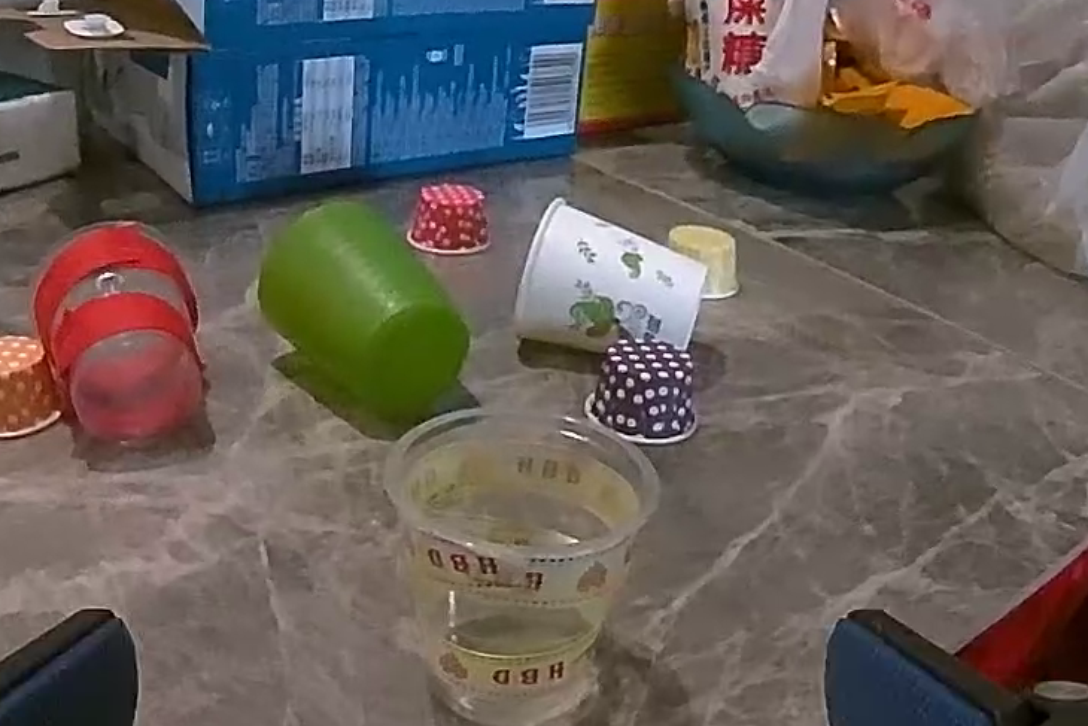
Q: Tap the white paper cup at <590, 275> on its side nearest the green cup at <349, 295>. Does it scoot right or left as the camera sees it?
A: right
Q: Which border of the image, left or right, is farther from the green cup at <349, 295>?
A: right
